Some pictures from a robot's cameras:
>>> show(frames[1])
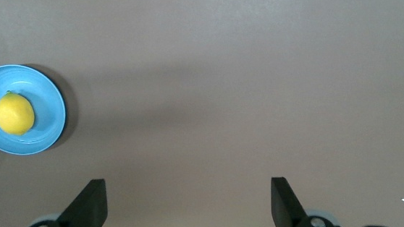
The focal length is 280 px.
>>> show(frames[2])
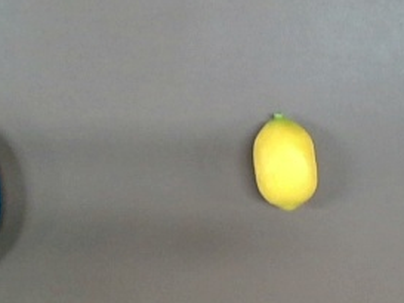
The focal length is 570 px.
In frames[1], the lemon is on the left.
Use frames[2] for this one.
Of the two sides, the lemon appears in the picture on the right.
